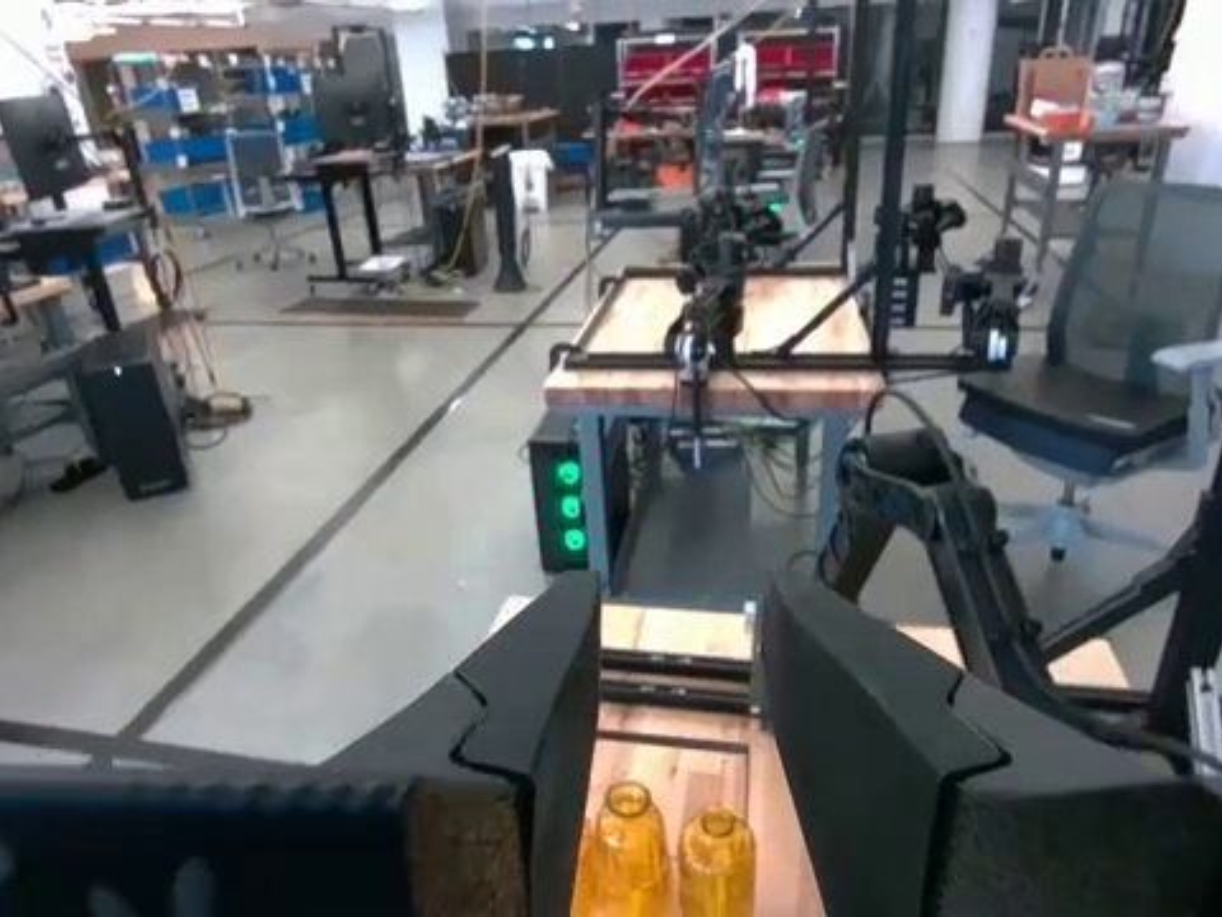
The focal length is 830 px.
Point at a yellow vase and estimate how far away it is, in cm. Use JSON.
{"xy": [716, 841], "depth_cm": 62.6}
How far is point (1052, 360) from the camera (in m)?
2.592
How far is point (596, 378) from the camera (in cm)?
199.8
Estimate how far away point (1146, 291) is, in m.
2.326
